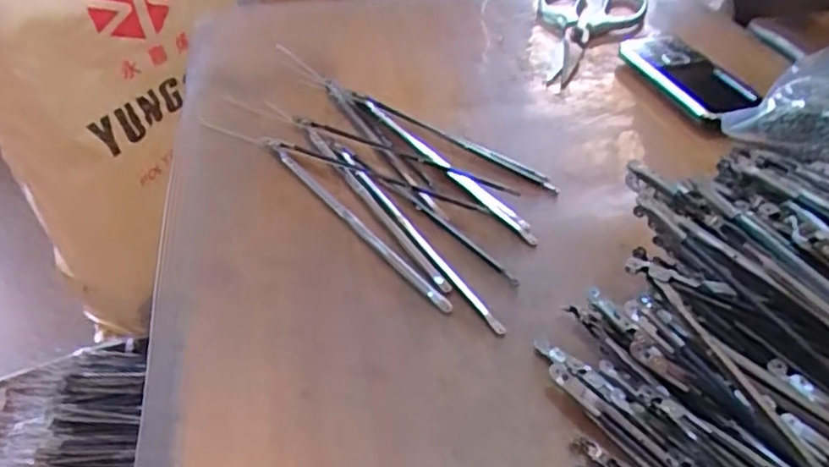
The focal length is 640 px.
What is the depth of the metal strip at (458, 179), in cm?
40.6
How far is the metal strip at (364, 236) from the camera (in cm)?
37.1
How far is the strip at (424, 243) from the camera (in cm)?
36.4
